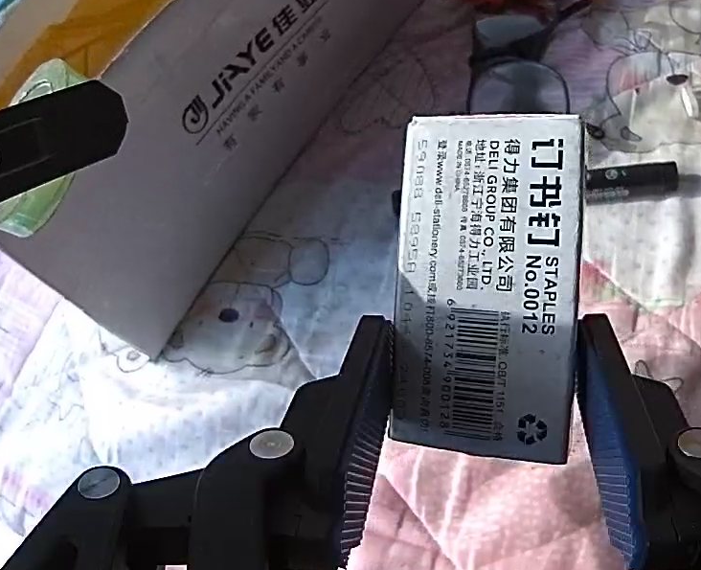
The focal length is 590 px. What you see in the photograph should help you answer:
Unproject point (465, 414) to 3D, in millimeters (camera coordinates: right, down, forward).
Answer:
(22, 26, 114)

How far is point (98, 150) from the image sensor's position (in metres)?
0.13

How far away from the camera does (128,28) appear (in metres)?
0.44

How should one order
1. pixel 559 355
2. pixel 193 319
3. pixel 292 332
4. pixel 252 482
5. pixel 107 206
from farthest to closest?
pixel 193 319 → pixel 292 332 → pixel 107 206 → pixel 559 355 → pixel 252 482

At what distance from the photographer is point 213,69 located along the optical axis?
0.27 m

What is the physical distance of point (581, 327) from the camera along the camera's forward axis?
10.9 centimetres

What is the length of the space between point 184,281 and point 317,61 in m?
0.14

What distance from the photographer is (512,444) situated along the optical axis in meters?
0.11

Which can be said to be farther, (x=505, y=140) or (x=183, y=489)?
(x=505, y=140)

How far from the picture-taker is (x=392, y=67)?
1.138ft

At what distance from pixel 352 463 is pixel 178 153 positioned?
216mm

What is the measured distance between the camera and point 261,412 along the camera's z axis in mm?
258

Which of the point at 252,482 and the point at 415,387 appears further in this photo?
the point at 415,387

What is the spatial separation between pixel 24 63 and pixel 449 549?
1.381ft

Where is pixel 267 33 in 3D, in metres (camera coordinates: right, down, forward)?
(-0.046, -0.125, 0.280)

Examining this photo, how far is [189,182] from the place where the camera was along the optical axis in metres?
0.28

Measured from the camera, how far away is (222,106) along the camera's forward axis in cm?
27.9

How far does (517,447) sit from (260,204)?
0.24m

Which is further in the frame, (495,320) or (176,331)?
(176,331)

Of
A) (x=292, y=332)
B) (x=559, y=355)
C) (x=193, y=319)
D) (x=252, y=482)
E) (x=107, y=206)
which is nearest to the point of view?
(x=252, y=482)

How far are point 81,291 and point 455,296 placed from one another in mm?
199

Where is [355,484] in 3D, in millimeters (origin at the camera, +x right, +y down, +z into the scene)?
(0, 31, 89)

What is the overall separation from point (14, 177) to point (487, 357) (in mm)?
106
